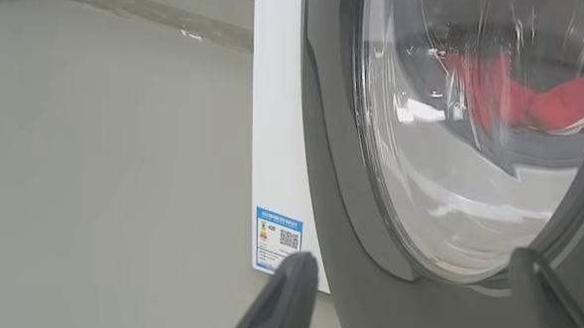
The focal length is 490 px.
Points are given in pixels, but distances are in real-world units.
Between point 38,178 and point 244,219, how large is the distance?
341mm

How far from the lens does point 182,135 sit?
1.012 metres

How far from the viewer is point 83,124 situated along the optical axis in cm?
103.3

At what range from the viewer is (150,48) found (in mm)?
1331

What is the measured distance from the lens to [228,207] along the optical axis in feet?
2.767

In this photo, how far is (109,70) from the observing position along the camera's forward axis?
123.4 centimetres

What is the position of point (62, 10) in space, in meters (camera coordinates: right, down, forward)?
(-0.616, -0.421, 1.518)

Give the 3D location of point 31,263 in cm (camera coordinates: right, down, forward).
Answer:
(-33.9, 13.6, 73.0)

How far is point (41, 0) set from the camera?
1582 millimetres

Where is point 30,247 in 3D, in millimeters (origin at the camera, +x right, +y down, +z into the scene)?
(-352, 118, 755)

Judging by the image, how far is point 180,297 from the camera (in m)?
0.692

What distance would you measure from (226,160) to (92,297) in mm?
344

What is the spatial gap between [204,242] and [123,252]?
0.108 meters

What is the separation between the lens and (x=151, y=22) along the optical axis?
1.405 meters

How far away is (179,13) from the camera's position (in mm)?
1308
